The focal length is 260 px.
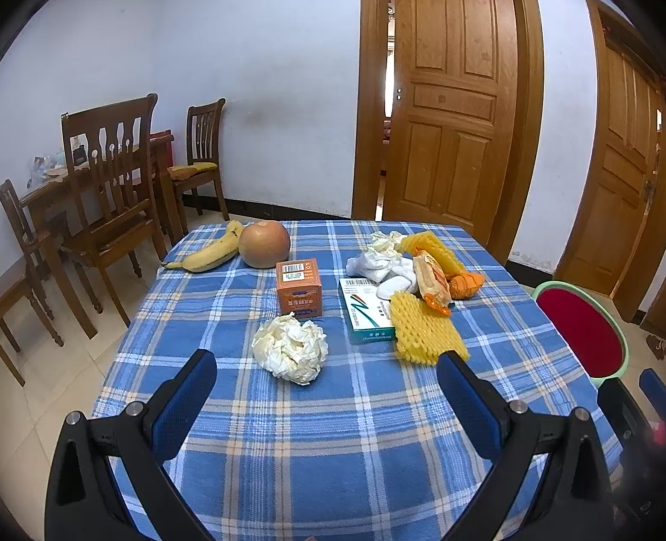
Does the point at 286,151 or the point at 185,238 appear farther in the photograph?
the point at 286,151

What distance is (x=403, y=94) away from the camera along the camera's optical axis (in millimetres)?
1365

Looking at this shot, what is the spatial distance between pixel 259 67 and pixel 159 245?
49.36 inches

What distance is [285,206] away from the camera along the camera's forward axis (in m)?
1.752

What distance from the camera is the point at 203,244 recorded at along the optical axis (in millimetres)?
414

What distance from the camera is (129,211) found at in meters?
0.771

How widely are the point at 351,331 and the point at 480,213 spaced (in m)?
1.554

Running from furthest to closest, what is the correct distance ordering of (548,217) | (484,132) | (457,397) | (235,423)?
(484,132), (548,217), (235,423), (457,397)

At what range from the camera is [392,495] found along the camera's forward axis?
132 mm

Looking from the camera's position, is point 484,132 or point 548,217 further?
point 484,132

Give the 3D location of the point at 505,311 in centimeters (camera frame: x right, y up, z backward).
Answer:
(23.6, -5.5, -30.0)

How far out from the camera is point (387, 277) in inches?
12.37

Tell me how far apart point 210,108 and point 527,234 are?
217.4 cm

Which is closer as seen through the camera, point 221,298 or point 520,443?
point 520,443

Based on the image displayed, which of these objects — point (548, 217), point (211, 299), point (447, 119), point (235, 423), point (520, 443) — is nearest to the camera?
point (520, 443)

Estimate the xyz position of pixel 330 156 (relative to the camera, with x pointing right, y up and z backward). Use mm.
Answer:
(-15, 670, -1444)

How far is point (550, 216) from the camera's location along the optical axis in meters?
1.052

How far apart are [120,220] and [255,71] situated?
1.258 metres

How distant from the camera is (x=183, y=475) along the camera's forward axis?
12.7 centimetres

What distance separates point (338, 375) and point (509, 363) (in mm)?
191

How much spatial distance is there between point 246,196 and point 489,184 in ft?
5.462

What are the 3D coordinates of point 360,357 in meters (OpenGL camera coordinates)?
(0.026, -0.083, -0.241)

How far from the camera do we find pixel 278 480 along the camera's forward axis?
141 mm
